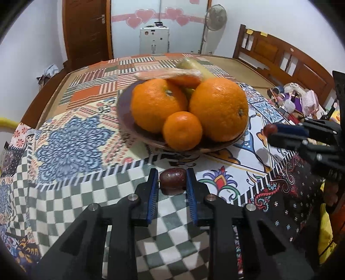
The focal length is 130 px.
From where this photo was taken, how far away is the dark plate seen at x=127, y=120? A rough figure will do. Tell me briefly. Around 15 centimetres.
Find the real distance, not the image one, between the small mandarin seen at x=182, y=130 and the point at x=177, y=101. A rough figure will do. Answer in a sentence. That's roughly 4 centimetres.
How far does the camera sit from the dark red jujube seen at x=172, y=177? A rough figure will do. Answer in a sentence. It's roughly 11 centimetres from the lens.
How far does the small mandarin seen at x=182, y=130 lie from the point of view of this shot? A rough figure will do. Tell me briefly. Approximately 11 centimetres.
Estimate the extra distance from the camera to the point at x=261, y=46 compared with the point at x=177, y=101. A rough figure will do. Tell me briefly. By about 78 centimetres.
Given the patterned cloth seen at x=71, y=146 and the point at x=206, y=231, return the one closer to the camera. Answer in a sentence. The point at x=206, y=231 is nearer the lens.
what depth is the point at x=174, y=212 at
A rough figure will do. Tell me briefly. 11 centimetres or so.
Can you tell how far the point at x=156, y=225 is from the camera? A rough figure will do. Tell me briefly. 10 centimetres from the camera.
